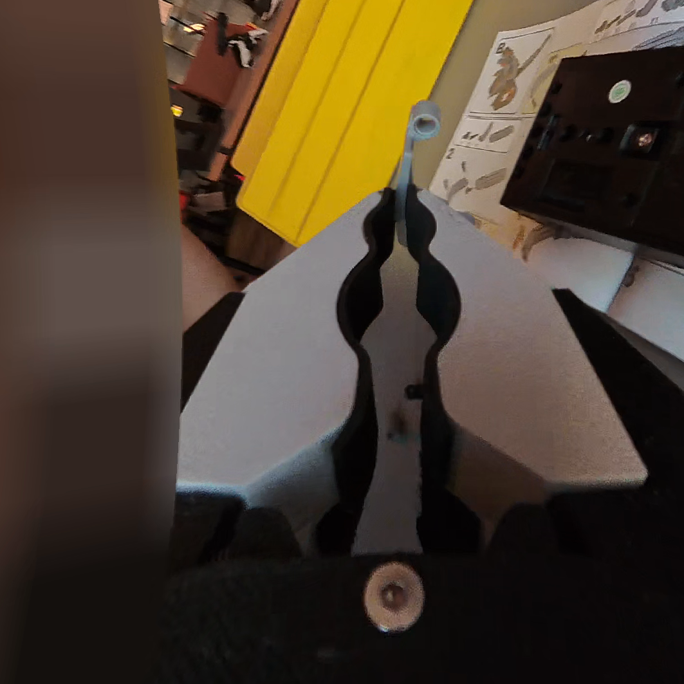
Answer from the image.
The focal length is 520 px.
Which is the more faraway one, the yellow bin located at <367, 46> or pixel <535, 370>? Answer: The yellow bin located at <367, 46> sits farther back.
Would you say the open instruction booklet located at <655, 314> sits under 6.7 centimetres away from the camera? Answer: no
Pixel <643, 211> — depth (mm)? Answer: Its depth is about 123 millimetres.
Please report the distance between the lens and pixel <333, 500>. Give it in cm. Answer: Close to 8.2 centimetres.
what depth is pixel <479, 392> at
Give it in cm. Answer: Roughly 7.7 centimetres.
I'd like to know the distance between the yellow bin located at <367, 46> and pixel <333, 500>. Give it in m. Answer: approx 0.340 metres
